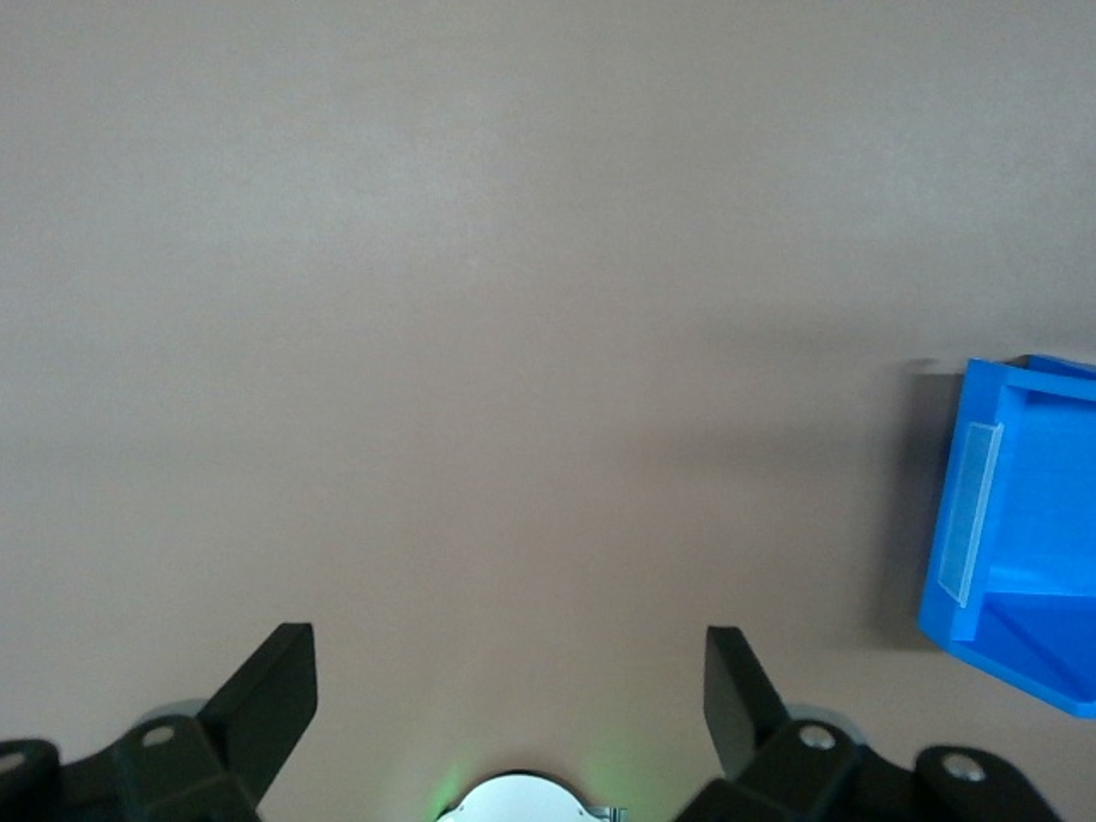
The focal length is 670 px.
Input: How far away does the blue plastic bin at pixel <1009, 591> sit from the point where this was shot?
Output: The camera depth at the blue plastic bin at pixel <1009, 591> is 603 millimetres.
